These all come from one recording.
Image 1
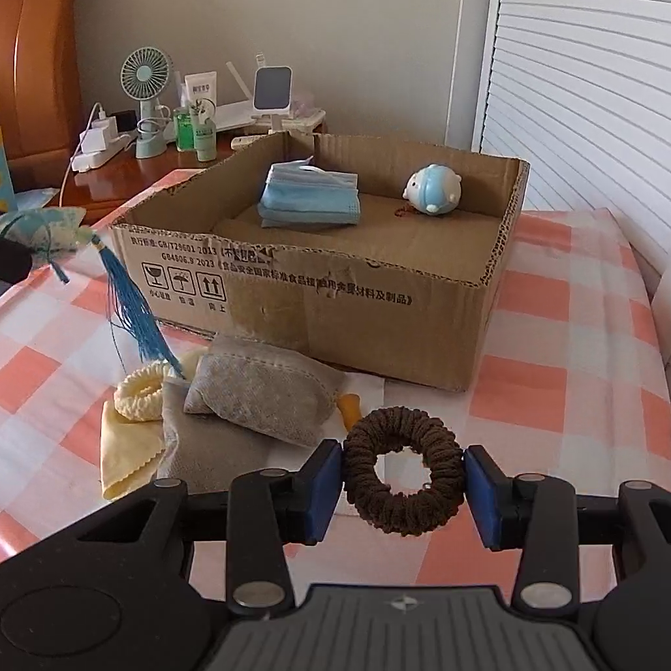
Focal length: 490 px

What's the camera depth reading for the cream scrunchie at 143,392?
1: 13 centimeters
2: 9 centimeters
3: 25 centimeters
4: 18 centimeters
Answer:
3
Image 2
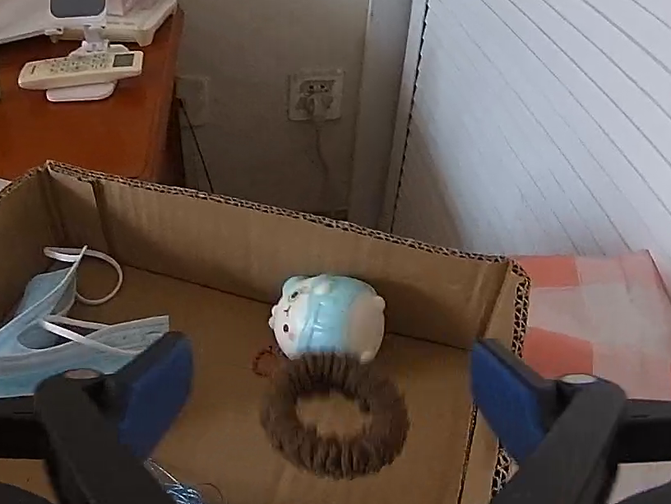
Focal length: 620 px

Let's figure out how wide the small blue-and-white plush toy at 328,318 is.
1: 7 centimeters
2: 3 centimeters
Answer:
2
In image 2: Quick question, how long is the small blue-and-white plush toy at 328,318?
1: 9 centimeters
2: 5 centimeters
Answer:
2
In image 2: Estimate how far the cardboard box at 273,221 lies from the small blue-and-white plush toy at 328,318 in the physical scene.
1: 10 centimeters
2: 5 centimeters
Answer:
2
